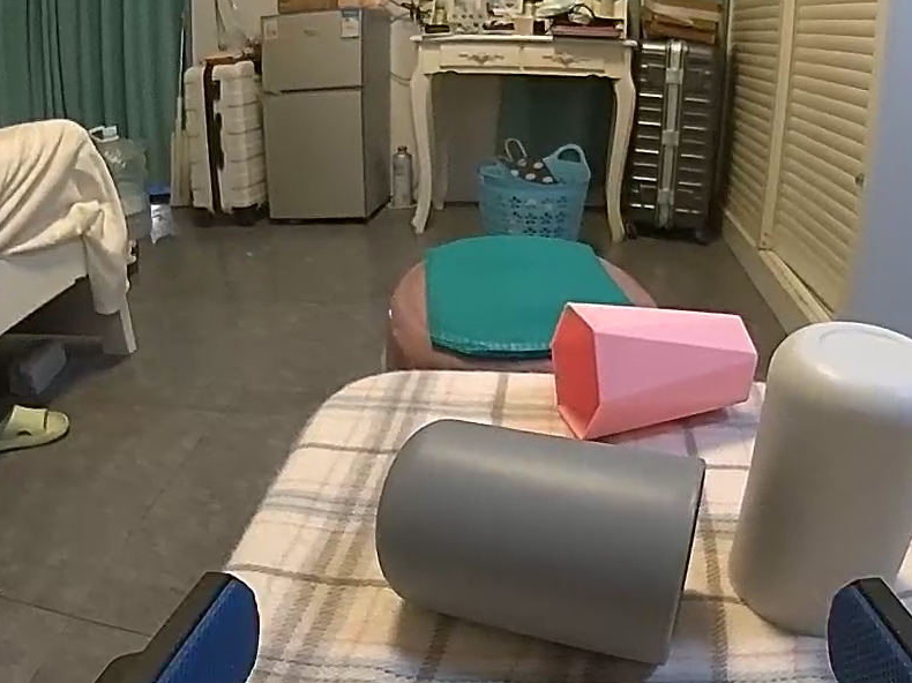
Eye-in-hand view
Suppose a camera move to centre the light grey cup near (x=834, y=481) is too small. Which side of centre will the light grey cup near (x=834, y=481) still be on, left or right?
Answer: right
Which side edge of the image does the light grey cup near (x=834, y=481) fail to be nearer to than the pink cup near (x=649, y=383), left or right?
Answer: left
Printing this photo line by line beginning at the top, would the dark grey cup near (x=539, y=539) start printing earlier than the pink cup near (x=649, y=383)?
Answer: no
